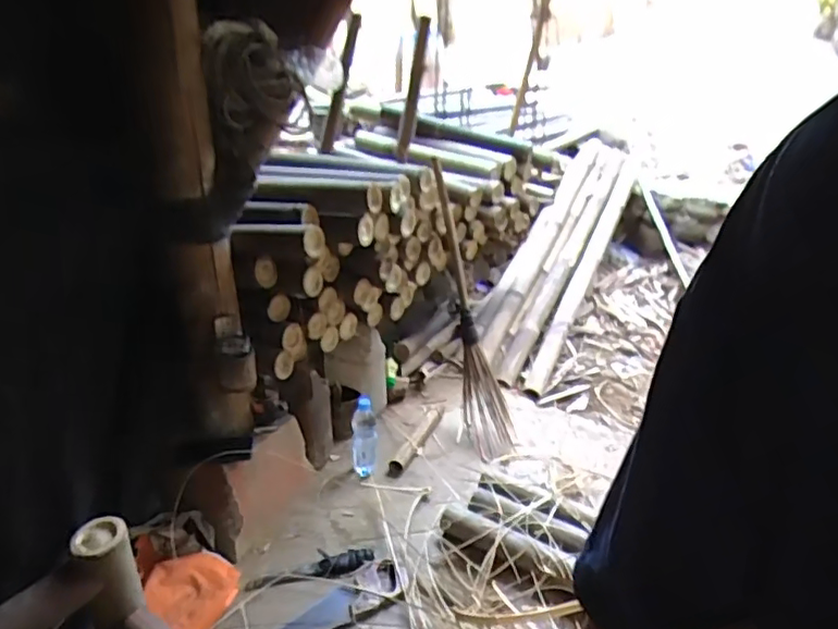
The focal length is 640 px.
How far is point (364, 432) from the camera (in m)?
1.669
